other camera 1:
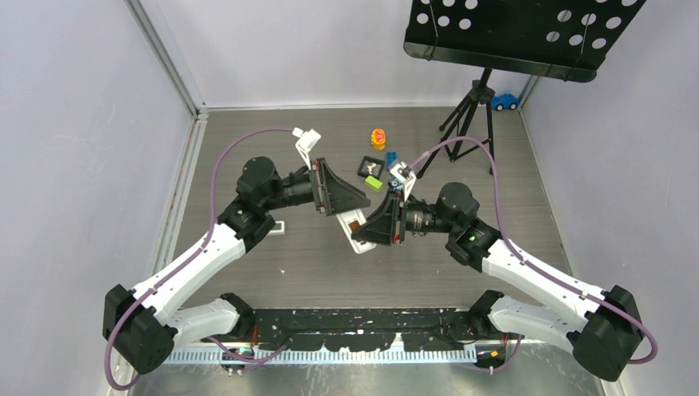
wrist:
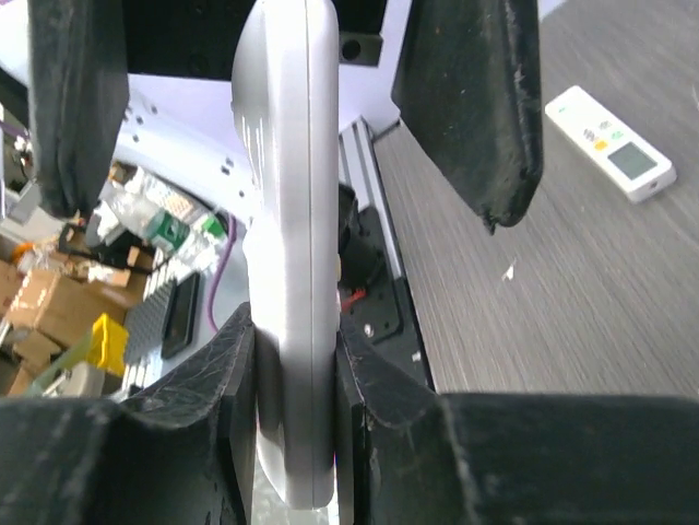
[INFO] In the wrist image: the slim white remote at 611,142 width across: 4.1 centimeters
